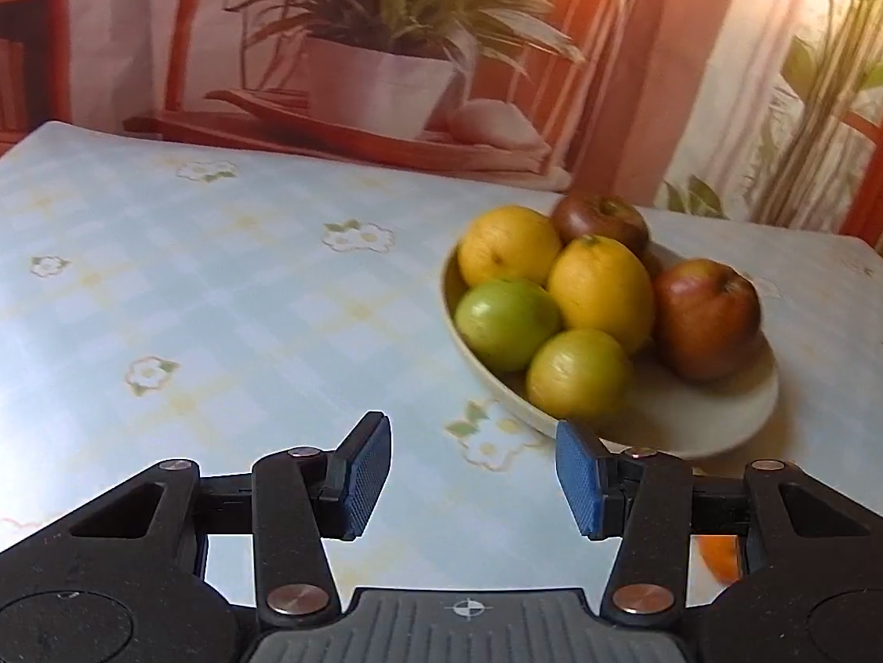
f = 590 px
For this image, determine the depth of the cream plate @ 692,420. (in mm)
261
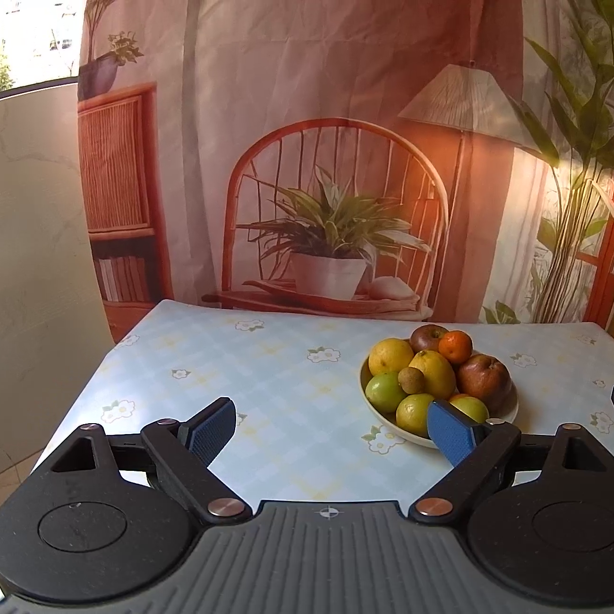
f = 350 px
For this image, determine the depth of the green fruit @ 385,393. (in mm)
340
